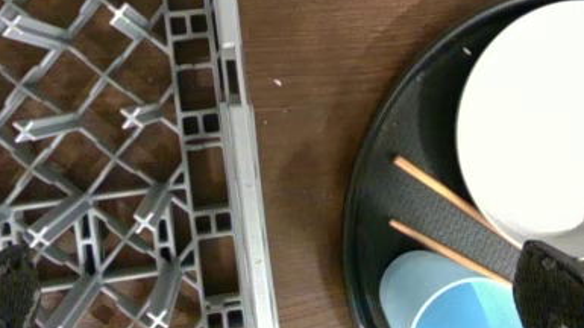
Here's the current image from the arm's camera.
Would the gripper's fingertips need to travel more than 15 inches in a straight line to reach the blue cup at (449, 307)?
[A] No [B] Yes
A
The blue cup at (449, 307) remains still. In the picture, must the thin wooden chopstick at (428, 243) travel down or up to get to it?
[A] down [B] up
A
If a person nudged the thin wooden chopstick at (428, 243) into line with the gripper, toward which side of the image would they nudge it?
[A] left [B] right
A
